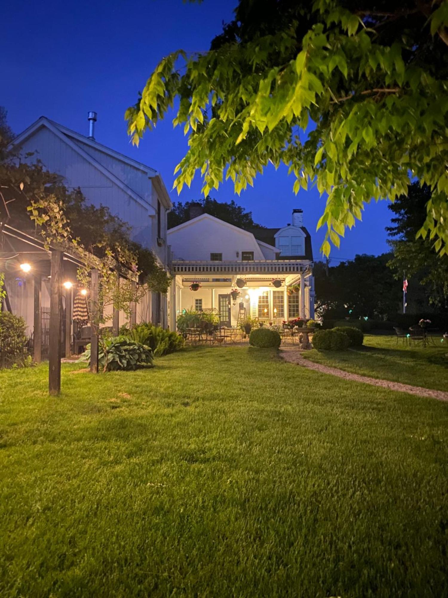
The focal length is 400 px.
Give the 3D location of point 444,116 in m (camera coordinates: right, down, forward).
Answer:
(1.46, -1.21, 2.63)

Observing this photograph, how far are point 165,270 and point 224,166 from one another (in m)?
14.8

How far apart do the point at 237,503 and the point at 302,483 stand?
0.67 m

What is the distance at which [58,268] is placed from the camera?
7.07 meters

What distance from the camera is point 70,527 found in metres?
2.67

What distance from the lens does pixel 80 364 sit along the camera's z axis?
10.2m

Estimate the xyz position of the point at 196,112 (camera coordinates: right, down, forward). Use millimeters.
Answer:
(-195, -1305, 2773)

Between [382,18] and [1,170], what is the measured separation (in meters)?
5.76

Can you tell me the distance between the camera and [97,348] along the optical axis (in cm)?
923

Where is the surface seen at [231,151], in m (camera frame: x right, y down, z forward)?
(0.06, -1.24, 3.35)

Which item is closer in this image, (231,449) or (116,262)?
(231,449)

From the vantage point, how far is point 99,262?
9039mm

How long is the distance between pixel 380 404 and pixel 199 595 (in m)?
5.24

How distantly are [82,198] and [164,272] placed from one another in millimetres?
3783

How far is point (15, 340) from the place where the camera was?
9.47 meters

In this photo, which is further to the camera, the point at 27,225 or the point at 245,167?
the point at 27,225

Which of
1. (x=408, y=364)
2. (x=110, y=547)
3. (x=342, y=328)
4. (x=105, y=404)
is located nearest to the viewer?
(x=110, y=547)

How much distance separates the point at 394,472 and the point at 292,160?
120 inches

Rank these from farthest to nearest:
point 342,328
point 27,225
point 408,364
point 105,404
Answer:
point 342,328
point 408,364
point 27,225
point 105,404

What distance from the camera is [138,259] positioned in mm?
13492

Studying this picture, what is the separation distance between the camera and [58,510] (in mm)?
2896

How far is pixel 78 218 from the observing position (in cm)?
1243

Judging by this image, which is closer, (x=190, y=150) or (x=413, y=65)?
(x=413, y=65)
